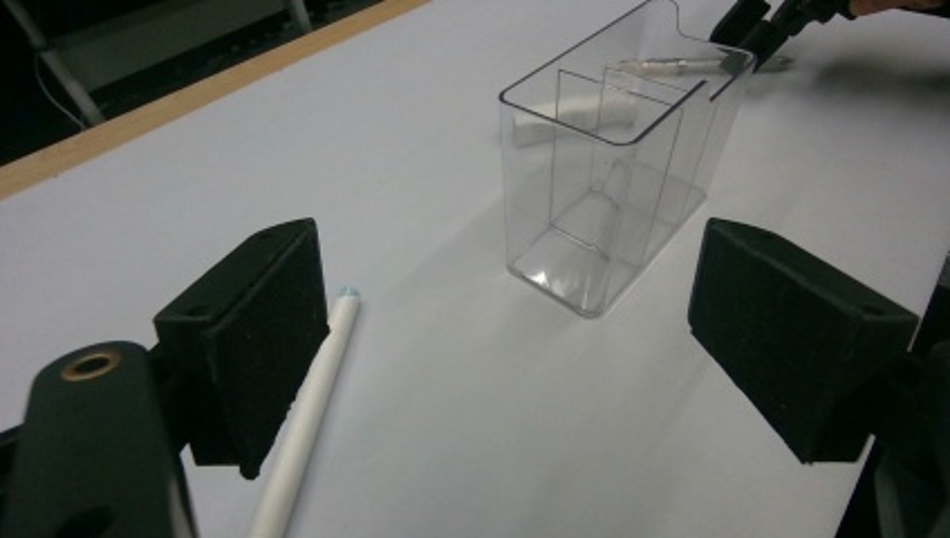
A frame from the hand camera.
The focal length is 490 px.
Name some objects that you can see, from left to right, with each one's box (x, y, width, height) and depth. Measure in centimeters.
1. white cylinder: [249, 287, 112, 251], 18.7 cm
2. clear plastic container: [500, 0, 255, 316], 23.8 cm

